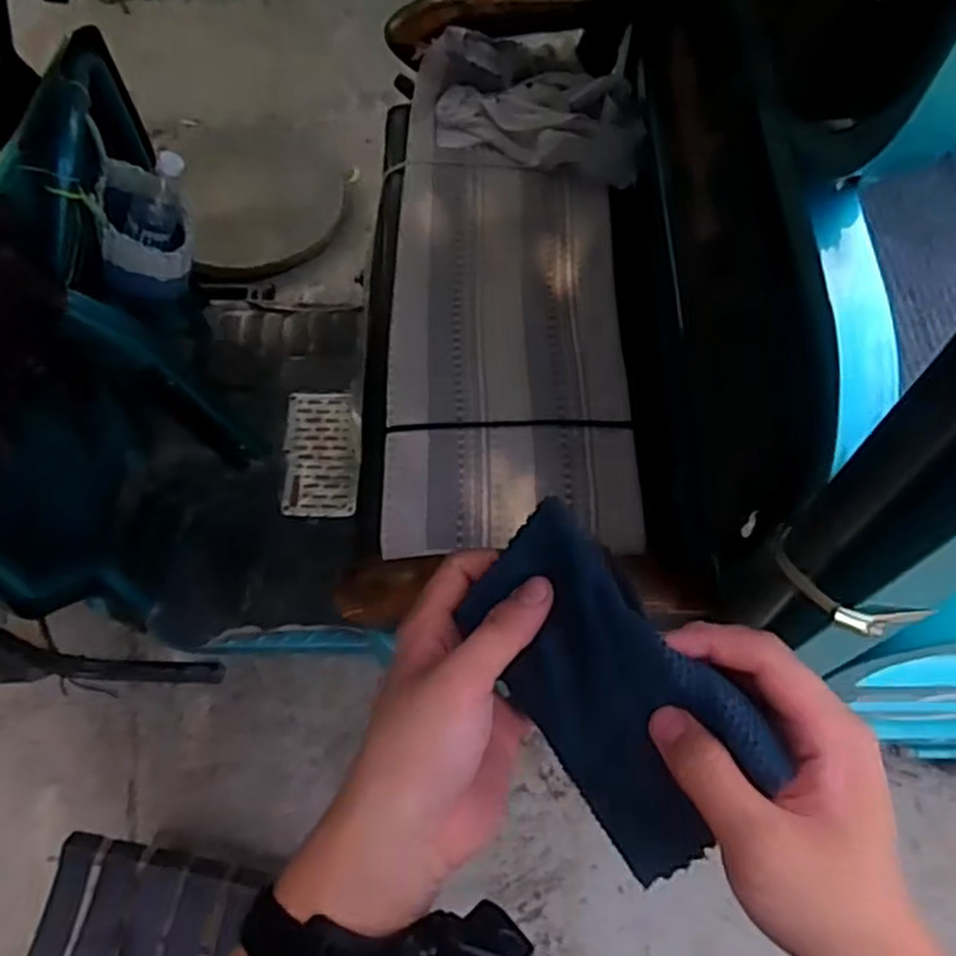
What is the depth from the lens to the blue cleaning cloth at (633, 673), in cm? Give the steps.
Edges: (535, 508), (774, 796)
Actual span across the line of sight ≈ 16.1 cm
Span in pixels = √((774 − 535)² + (796 − 508)²) = 374 px
Focal length ≈ 790 px
Depth = focal length × actual span / span in pixels = 790 × 16.1 / 374 = 34.0 cm
